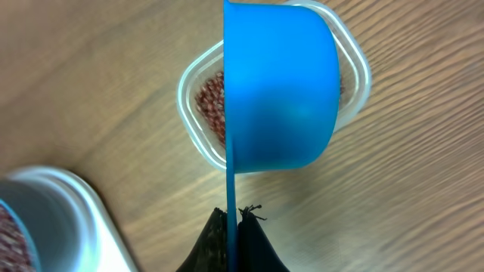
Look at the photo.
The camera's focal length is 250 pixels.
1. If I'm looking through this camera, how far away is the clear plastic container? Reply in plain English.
The clear plastic container lies at roughly 0.205 metres from the camera.
